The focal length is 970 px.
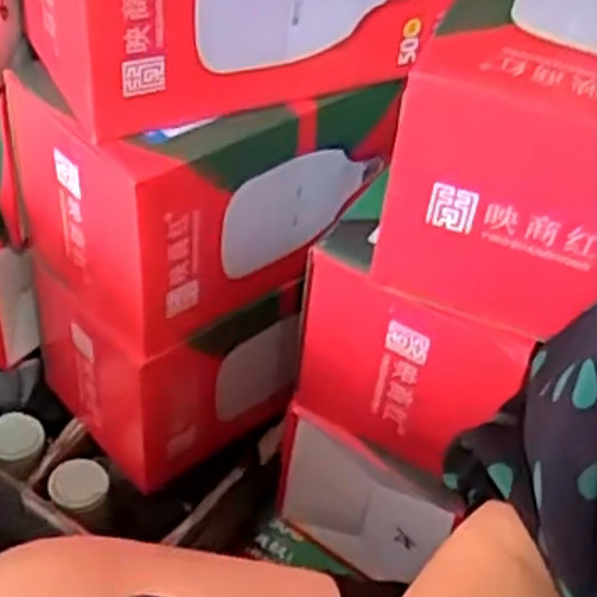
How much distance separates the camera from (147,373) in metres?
0.572

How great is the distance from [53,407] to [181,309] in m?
0.192

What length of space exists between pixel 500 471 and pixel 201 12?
0.840ft

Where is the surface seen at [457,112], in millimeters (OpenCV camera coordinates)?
(67, -79, 407)

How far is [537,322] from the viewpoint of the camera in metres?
0.473

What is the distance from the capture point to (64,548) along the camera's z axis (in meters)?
0.424

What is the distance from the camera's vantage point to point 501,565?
37.5cm

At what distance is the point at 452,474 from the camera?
0.447 m

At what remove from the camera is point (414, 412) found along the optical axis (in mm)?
551

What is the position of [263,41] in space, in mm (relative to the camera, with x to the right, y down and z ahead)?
(-18, -133, 501)

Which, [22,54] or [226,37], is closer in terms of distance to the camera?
[226,37]

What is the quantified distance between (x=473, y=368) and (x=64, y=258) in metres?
0.253

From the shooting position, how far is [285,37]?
1.663 ft

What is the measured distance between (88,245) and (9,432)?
0.189m

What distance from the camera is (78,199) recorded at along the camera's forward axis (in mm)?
530

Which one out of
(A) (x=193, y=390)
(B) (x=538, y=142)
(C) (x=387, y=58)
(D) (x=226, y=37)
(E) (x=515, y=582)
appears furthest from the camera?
(A) (x=193, y=390)

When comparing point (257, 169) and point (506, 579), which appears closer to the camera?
point (506, 579)

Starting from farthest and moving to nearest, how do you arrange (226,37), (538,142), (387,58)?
(387,58), (226,37), (538,142)

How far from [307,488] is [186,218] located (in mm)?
225

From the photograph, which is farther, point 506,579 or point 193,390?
point 193,390

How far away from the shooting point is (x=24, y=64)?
1.819 ft

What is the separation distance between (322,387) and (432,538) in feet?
0.391

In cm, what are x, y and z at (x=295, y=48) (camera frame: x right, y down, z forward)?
(-0.1, -13.4, 51.6)
